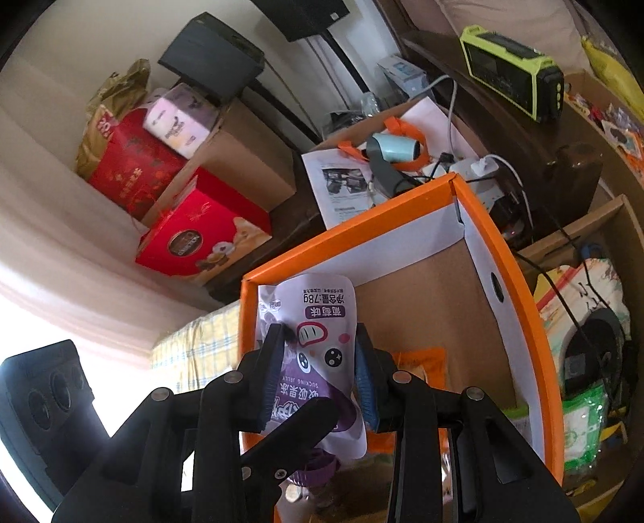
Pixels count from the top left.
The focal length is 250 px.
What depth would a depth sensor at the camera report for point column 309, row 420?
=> 8.7 cm
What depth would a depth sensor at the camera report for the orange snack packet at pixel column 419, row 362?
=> 15.6 cm
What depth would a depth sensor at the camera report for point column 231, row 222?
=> 53.1 cm
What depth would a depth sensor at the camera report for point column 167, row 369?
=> 36.4 cm
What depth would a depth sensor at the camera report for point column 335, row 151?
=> 52.9 cm
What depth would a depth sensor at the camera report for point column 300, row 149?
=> 80.0 cm
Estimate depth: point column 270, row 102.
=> 55.0 cm
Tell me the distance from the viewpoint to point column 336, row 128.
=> 67.8 cm
